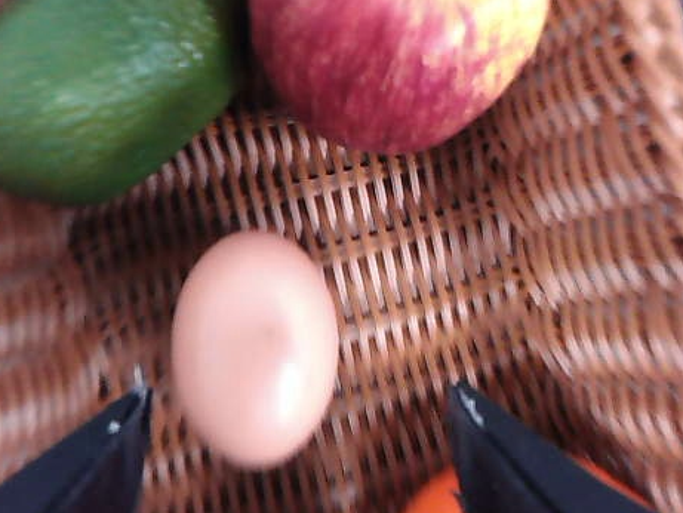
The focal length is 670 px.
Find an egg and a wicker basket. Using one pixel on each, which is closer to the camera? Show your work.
Egg: pixel (255, 340), depth ~ 16.6 cm
Wicker basket: pixel (559, 258), depth ~ 19.0 cm
Comparison: 16.6 < 19.0
Closer: egg
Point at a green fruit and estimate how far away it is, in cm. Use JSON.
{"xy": [111, 58], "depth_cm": 15.2}
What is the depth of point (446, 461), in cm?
20.3
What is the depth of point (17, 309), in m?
0.179
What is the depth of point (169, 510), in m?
0.201
